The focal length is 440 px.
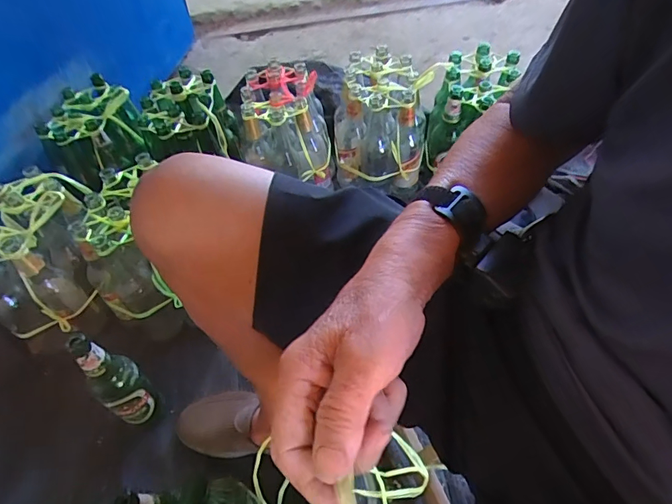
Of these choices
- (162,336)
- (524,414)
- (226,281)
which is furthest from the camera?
(162,336)

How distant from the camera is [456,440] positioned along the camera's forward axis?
0.39 m

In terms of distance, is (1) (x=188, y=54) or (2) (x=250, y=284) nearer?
(2) (x=250, y=284)

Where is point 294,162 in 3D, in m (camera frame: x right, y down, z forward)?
(-0.095, -0.204, 1.001)

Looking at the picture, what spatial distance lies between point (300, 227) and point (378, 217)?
0.08 metres

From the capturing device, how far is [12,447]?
766 mm

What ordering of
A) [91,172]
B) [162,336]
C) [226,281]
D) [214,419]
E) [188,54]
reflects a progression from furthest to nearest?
[188,54] > [91,172] > [162,336] > [214,419] > [226,281]

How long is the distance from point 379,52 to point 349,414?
3.340 feet

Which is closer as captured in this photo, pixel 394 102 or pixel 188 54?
pixel 394 102

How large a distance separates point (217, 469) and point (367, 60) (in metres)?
0.91

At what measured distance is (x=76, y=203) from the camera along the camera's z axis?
0.81 meters

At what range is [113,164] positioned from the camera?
0.96 meters

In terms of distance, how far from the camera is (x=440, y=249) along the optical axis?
30.2cm

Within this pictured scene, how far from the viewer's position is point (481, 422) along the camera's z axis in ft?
1.19

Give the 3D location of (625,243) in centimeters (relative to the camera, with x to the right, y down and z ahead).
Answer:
(16.5, -0.5, 25.2)

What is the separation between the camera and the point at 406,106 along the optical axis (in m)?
0.94

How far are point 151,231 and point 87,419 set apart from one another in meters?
0.59

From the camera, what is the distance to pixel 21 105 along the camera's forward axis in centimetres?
90.9

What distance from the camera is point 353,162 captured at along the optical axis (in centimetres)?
107.1

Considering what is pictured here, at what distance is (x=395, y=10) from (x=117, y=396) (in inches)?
89.04

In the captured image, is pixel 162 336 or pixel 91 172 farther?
pixel 91 172

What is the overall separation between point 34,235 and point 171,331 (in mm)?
290

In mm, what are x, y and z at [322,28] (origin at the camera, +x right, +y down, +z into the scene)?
(-64, -1048, 2054)
